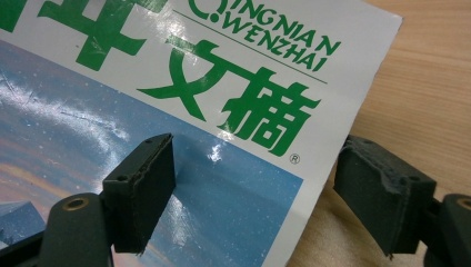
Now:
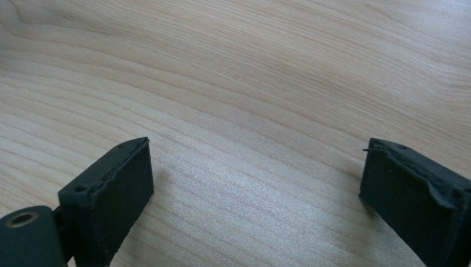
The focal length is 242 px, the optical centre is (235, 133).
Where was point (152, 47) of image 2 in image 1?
hidden
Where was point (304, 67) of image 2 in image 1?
[439, 130]
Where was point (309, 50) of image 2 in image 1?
[442, 111]
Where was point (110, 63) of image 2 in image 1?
hidden
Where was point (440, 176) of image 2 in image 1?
on the gripper
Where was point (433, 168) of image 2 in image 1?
on the gripper
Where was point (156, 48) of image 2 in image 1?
hidden
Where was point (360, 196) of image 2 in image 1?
on the gripper
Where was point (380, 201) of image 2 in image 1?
on the gripper
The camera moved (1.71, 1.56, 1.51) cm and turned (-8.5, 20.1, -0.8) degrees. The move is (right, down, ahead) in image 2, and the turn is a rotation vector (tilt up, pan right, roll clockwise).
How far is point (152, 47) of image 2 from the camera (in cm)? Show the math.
Match in image 1: hidden, so can't triangulate
Estimated depth ≈ 13.7 cm
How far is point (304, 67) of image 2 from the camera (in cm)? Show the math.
Match in image 1: (439, 130)
Lens distortion: small
Corrected for the turn = (439, 130) rotated by (8.5, -20.1, 0.8) degrees = (325, 99)
Shift in y = 99 - 67 = 32 px
Pixels from centre = 99 - 133 = -34 px
Depth = (focal length · move down - pixels from centre · move ahead) / shift = (242 · 1.56 - (-34) · 1.51) / 32 = (377.52 - (-51.34)) / 32 = 428.86 / 32 = 13.4 cm
